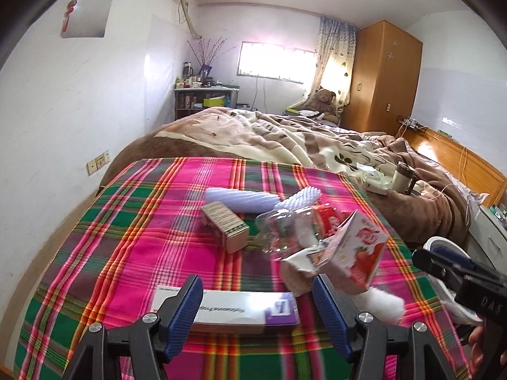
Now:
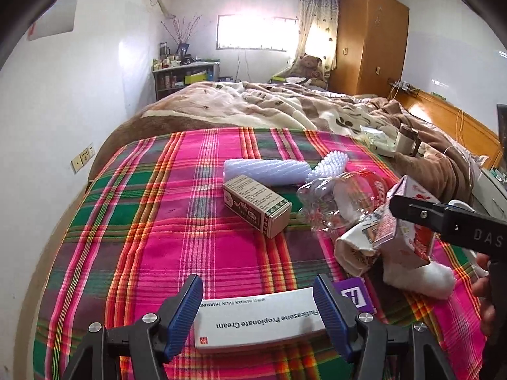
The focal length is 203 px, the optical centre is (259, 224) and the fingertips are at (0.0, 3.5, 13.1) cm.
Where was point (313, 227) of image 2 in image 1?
[264, 249]
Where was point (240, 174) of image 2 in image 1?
[216, 200]
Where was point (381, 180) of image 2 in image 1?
[339, 215]
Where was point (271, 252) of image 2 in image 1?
[227, 264]
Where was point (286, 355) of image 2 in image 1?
[216, 341]
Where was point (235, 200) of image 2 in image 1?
[207, 220]
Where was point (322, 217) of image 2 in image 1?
[268, 241]
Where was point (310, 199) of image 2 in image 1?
[263, 225]
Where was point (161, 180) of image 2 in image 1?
[158, 197]
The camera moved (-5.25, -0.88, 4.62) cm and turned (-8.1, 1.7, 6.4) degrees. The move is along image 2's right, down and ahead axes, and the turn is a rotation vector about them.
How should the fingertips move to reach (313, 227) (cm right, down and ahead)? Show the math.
In image 1: (264, 249)
Lens distortion: small
Without the rotation = (264, 249) rotated by (8.1, -1.7, -6.4) degrees = (259, 220)
Parallax in x = 259 − 313 = -54 px
Pixels from centre = 259 − 259 = 0 px
Depth = (focal length × move right − pixels from centre × move ahead) ÷ parallax = (203 × (-5.25) − 0 × 4.62) ÷ (-54) = (-1065.75 − 0) ÷ (-54) = -1065.75 ÷ (-54) = 19.7 cm
Right of the camera = (x − centre x) × depth ÷ focal length = (313 − 259) × 19.7 ÷ 203 = 5.2 cm
Down from the camera = (y − centre y) × depth ÷ focal length = (227 − 224) × 19.7 ÷ 203 = 0.3 cm
Offset = (right, down, depth) − fingertips = (5.2, 0.3, 19.7) − (0.0, 3.5, 13.1) = (5.2, -3.2, 6.6) cm
Between the fingers? no
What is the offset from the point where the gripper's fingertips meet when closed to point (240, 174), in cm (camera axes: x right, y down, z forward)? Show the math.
In image 1: (216, 200)
Lens distortion: small
Without the rotation = (216, 200) rotated by (8.1, -1.7, -6.4) degrees = (204, 176)
Parallax in x = 204 − 240 = -36 px
Pixels from centre = 204 − 259 = -55 px
Depth = (focal length × move right − pixels from centre × move ahead) ÷ parallax = (203 × (-5.25) − (-55) × 4.62) ÷ (-36) = (-1065.75 − (-254.1)) ÷ (-36) = -811.65 ÷ (-36) = 22.5 cm
Right of the camera ≈ -2.3 cm
Down from the camera ≈ -5.7 cm
Offset = (right, down, depth) − fingertips = (-2.3, -5.7, 22.5) − (0.0, 3.5, 13.1) = (-2.3, -9.2, 9.4) cm
Between the fingers? no
